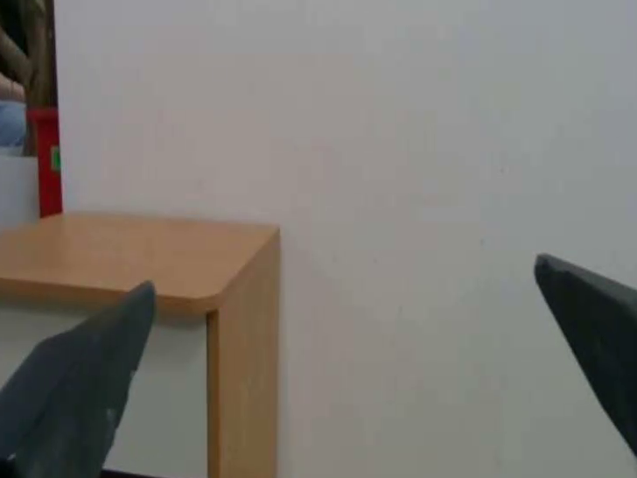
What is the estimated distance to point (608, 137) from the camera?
26.17 inches

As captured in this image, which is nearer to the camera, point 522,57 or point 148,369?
point 148,369

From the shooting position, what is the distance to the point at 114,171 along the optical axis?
0.767 meters

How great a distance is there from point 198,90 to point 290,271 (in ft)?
0.939

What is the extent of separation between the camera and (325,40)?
2.257ft

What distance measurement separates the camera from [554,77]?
65.9 cm

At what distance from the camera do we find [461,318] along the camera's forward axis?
740mm

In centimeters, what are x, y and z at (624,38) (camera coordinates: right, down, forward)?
(46.4, -22.9, 63.9)

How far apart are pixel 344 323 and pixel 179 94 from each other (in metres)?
0.419

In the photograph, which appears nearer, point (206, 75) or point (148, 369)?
point (148, 369)

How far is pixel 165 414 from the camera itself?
466mm

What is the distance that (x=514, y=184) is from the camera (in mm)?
693

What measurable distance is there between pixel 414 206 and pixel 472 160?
0.107 metres

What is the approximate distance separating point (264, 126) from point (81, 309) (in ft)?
1.242

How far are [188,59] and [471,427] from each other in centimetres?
69.9

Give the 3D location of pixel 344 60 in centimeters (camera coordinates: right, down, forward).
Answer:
(4.2, -21.8, 69.0)

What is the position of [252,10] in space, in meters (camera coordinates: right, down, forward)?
(-0.109, -0.284, 0.693)

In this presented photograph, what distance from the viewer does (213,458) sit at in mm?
451

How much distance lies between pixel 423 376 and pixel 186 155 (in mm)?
516

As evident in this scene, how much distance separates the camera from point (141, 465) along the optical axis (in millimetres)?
486

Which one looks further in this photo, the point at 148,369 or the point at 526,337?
the point at 526,337
